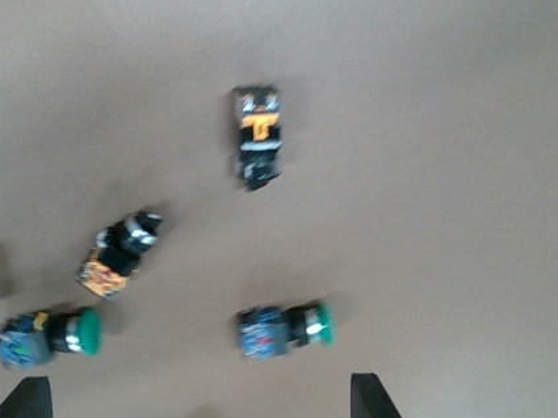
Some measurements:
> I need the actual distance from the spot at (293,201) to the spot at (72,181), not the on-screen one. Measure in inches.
7.0 in.
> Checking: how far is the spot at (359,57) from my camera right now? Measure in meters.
0.389 m.
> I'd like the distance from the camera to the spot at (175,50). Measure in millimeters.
363 mm.
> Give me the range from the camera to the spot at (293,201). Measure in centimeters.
42.3 cm.
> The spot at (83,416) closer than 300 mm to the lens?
No.
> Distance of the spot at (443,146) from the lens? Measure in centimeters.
42.9 cm.
